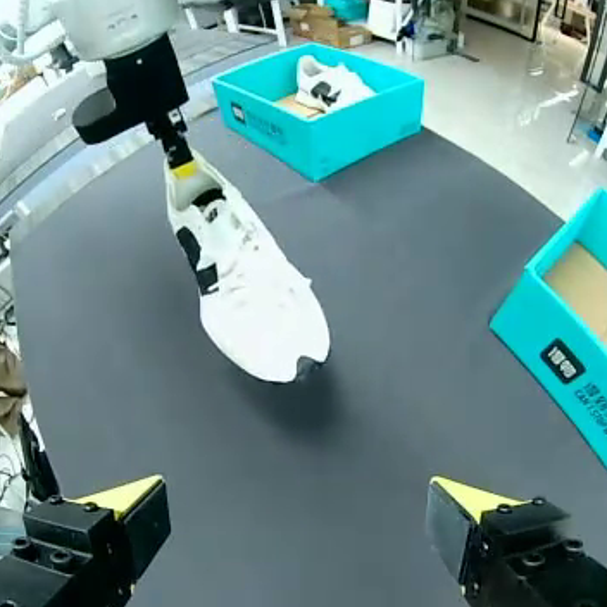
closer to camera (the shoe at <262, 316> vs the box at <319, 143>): the shoe
